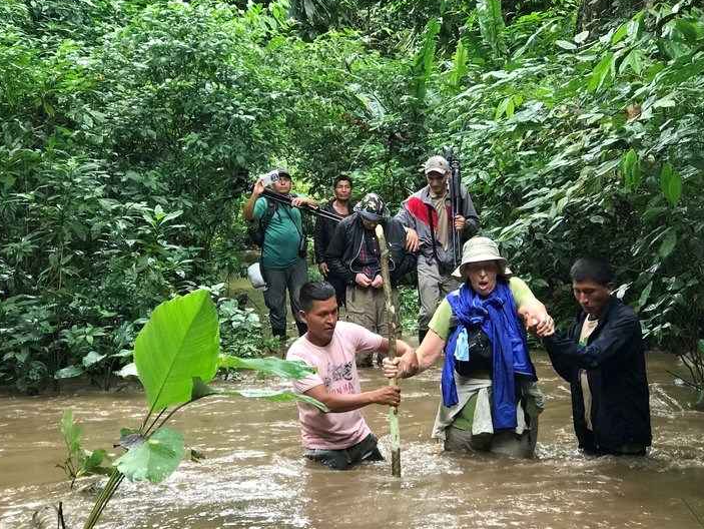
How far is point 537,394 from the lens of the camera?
5209 millimetres

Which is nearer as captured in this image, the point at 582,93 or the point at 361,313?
the point at 582,93

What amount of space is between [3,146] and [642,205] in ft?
19.0

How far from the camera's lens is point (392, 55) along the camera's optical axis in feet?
60.6

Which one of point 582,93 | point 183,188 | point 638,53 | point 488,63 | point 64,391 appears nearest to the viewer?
point 638,53

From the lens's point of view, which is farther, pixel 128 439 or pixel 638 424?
pixel 638 424

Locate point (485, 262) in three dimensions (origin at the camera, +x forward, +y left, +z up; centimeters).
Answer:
(522, -82, 1)

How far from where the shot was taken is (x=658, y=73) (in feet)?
15.0

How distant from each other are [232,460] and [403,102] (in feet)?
26.6

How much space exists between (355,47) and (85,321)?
7.39 meters

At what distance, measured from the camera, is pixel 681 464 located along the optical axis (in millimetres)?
5103

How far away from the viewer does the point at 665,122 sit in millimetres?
4941

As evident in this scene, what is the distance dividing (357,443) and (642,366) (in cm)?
181

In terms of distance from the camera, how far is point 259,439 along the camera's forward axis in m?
6.45

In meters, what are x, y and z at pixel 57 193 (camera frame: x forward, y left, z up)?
(8.14, 2.82, 0.68)

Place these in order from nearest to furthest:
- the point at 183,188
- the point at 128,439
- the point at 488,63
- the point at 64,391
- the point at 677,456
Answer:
the point at 128,439 < the point at 677,456 < the point at 64,391 < the point at 183,188 < the point at 488,63

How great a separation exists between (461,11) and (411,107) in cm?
468

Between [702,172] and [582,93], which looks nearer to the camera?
[702,172]

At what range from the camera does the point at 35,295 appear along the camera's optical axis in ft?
26.6

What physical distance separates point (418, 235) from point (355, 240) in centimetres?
69

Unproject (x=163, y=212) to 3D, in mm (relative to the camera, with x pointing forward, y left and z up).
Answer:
(8813, 1950, 534)

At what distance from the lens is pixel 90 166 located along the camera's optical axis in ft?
26.6

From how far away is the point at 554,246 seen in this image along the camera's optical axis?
8.96 metres
